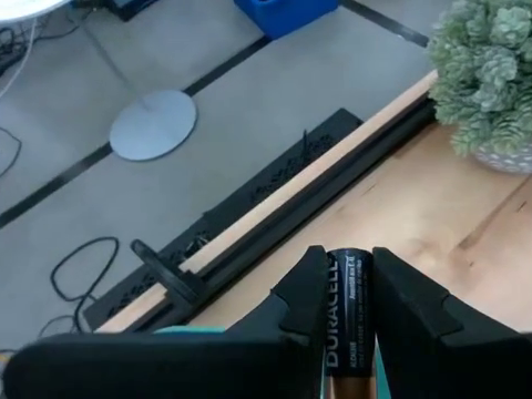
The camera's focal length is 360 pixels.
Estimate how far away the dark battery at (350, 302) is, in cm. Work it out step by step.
True size ~ 3.2 cm
Edges: (349, 376), (352, 249)
Apparent size = sqrt((352 - 349)**2 + (376 - 249)**2) = 127 px
Depth = focal length * true size / apparent size = 360 * 3.2 / 127 = 9.1 cm
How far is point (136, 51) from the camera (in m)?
1.91
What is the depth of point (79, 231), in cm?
135.7
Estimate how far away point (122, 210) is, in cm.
137.8
